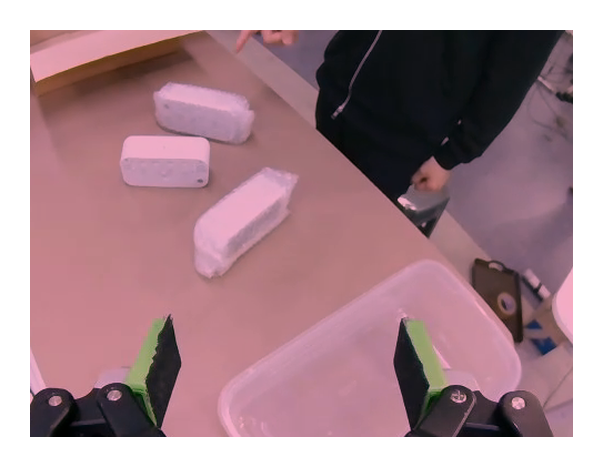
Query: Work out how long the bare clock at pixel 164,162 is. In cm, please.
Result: Maybe 13.5cm.
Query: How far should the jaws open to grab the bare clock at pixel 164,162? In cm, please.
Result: I'd put it at 8.0cm.
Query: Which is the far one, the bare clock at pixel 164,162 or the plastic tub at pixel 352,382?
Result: the bare clock
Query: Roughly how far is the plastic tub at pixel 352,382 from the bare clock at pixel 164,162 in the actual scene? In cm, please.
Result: About 40.4cm.
